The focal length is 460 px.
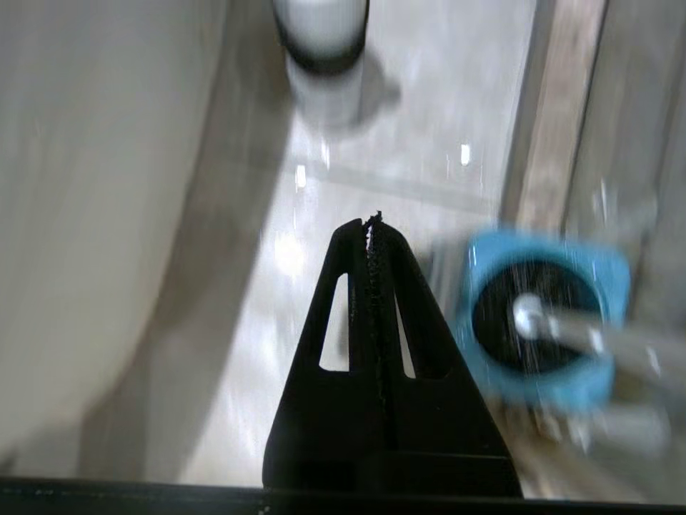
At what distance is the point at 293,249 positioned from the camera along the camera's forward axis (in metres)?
0.471

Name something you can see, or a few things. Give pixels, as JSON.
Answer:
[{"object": "toilet brush", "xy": [583, 340]}]

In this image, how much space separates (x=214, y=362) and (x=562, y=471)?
1.049ft

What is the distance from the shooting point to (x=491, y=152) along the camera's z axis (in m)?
0.478

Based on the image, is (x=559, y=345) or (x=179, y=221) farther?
(x=179, y=221)

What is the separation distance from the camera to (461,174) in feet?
1.568

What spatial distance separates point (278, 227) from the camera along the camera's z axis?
47.2cm

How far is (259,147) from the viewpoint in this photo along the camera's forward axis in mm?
475

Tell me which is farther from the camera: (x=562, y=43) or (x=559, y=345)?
(x=562, y=43)

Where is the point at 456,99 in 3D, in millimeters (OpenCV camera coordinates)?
(117, -163, 478)

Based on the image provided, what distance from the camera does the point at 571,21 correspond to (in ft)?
1.344

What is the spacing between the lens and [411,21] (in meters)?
0.480

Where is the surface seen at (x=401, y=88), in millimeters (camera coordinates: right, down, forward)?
(60, -175, 478)

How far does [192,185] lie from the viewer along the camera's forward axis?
471 mm

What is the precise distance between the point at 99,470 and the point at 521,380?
432 millimetres

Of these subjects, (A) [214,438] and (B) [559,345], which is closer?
(B) [559,345]

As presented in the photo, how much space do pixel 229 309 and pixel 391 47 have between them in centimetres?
31.9

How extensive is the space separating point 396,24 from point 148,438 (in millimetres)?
499
